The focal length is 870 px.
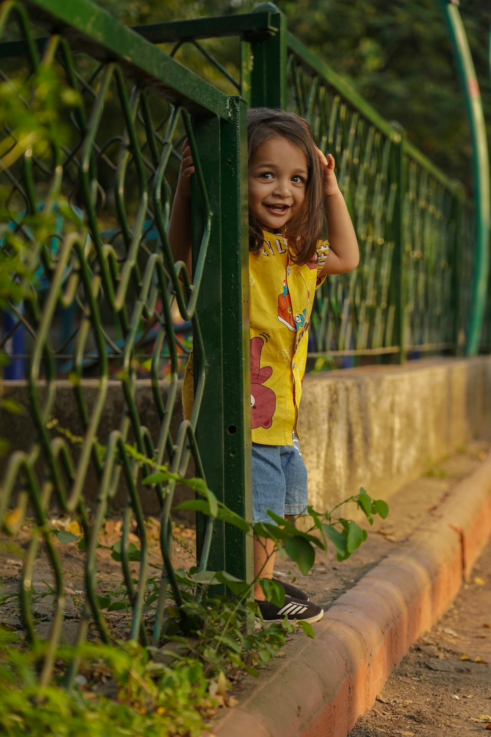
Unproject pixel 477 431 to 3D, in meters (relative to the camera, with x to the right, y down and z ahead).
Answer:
(2.15, 0.59, 8.11)

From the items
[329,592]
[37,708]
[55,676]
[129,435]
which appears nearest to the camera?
[37,708]

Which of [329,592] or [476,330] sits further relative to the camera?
[476,330]

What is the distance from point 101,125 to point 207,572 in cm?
961

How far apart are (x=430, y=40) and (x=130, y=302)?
7078 mm

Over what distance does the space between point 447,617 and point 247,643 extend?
200cm

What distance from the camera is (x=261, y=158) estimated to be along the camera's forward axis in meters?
2.39

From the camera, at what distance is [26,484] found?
1.25m

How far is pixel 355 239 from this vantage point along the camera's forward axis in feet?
8.30

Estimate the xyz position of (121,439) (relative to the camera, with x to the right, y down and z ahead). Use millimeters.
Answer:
(-217, 123, 1520)

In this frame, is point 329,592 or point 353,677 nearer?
point 353,677

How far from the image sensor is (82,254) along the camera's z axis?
4.57ft

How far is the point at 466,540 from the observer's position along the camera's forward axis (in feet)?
13.9

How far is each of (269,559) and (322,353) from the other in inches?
74.7

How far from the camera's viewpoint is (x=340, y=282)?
14.6 ft

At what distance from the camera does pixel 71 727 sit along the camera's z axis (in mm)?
1205

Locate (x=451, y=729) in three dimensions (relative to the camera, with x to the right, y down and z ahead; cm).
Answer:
(53, 93, 224)

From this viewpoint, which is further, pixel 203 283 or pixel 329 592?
pixel 329 592

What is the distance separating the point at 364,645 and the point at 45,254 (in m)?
1.49

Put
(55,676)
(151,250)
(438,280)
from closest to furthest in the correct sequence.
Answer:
(55,676) → (151,250) → (438,280)

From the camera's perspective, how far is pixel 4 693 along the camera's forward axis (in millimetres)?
1220

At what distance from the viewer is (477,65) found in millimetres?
10695

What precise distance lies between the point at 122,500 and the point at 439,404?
10.5ft
